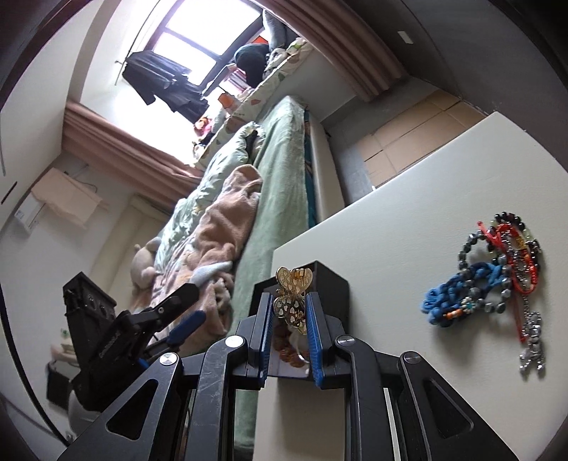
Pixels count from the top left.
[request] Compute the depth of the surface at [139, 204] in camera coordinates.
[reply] About 2095 mm
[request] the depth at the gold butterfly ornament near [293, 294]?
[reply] About 120 mm
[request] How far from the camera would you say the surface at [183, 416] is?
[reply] About 53 mm
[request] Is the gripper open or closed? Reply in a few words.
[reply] Nearly closed, gripping an ornament
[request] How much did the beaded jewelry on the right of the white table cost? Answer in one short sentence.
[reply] The photo can't tell us what the jewelry cost.
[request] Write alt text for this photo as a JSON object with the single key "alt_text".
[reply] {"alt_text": "A black robotic gripper holds a gold ornament near a dark open box on a white table, with beaded jewelry to the right and a bed by a window behind."}
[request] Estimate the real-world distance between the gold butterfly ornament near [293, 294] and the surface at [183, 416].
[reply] About 85 mm
